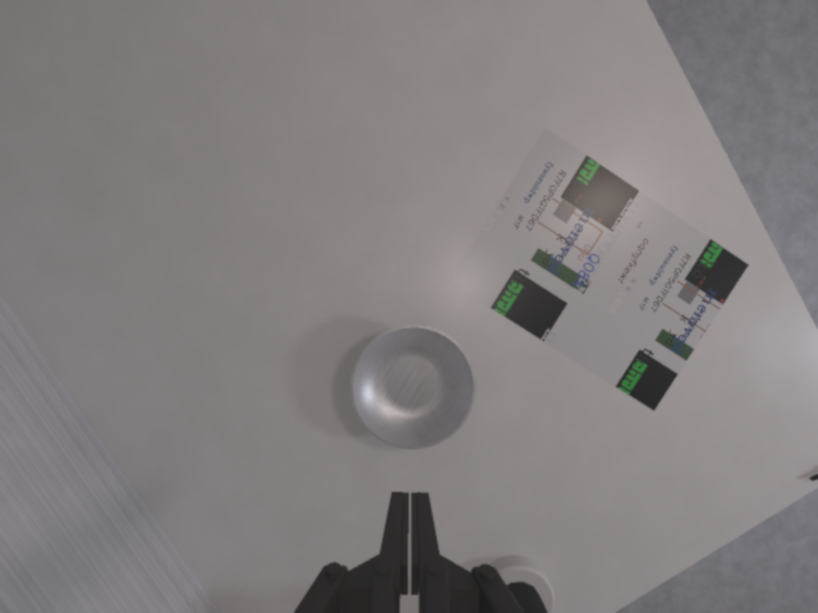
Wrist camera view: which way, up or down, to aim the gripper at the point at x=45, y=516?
Down.

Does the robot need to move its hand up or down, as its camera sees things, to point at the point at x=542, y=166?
Up.

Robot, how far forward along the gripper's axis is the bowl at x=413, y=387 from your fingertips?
0.271 metres.

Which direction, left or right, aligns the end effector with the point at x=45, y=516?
Left.

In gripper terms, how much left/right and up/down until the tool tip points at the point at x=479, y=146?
0.079 metres to the right and 0.258 metres up.

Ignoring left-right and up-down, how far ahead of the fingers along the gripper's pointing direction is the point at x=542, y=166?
0.279 metres.

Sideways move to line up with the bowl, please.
0.003 metres to the right.

